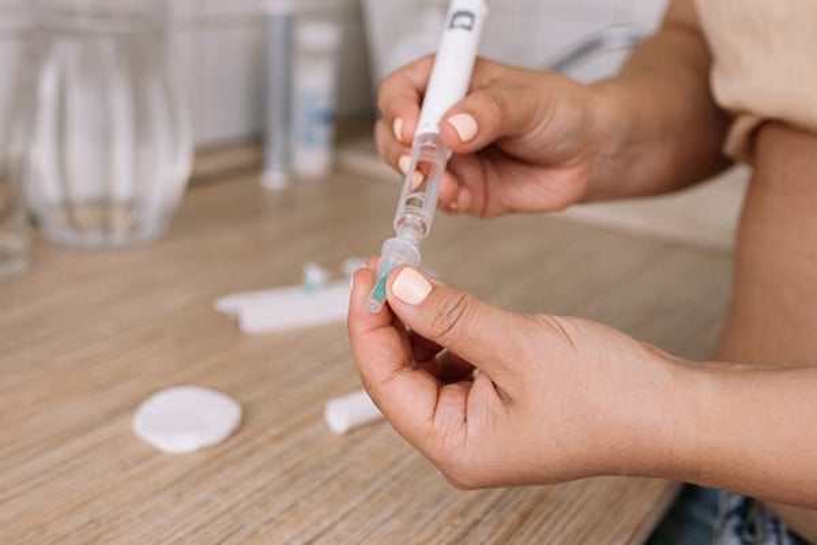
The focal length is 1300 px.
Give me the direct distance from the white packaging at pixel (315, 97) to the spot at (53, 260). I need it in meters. 0.346m
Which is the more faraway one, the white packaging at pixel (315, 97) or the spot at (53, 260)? the white packaging at pixel (315, 97)
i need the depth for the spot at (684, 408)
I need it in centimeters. 52.5cm
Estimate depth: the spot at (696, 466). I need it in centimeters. 52.7cm
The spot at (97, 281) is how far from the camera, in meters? 0.824m
